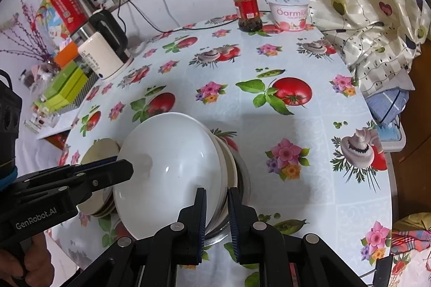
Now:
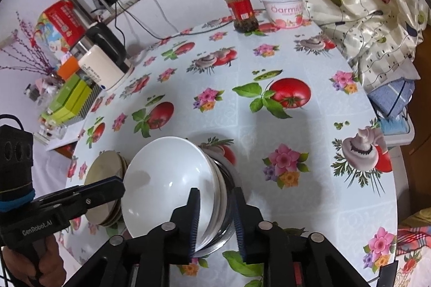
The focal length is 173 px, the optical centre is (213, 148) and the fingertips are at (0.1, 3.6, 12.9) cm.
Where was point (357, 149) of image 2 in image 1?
[354, 147]
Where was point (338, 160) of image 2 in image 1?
[337, 157]
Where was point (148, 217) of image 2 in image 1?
[145, 207]
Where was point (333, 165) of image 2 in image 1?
[332, 161]
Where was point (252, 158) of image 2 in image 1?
[254, 151]
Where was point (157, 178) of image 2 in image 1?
[159, 163]
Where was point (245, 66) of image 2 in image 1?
[248, 63]
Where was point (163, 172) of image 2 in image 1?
[166, 156]
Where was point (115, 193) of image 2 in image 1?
[124, 175]
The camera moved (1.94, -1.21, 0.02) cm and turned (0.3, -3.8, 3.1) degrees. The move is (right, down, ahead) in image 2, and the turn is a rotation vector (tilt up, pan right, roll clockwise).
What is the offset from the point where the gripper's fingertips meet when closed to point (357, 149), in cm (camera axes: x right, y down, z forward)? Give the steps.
In image 1: (354, 147)
Lens distortion: too large to triangulate
Depth by eye ≈ 16.5 cm
Right of the camera ≈ 18.5 cm
Down from the camera ≈ 0.1 cm
From the fingertips = (right, down, depth) - fingertips = (18.5, 0.1, 16.5) - (0.1, 3.6, 12.9) = (18.4, -3.5, 3.6) cm
If I closed now, would that point be between the fingertips? no
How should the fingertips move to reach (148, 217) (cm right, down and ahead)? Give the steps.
In image 1: (145, 207)
Lens distortion: too large to triangulate
Depth by eye ≈ 16.1 cm
Right of the camera ≈ -6.8 cm
Down from the camera ≈ 7.2 cm
From the fingertips = (right, down, depth) - fingertips = (-6.8, 7.2, 16.1) - (0.1, 3.6, 12.9) = (-6.9, 3.6, 3.2) cm
If I closed now, would that point be between the fingertips? no
